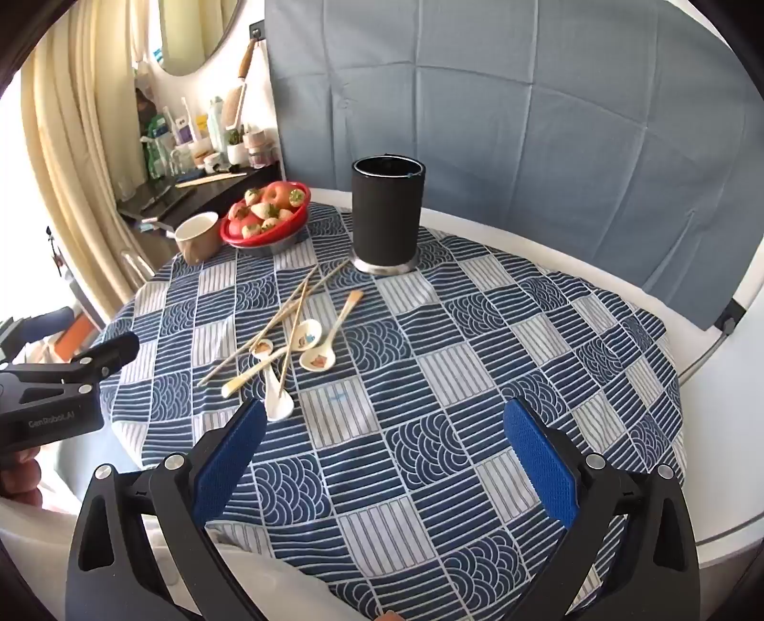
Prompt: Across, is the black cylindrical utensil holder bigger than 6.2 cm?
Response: Yes

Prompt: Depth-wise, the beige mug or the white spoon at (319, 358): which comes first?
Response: white spoon

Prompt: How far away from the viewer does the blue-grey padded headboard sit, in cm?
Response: 30.8

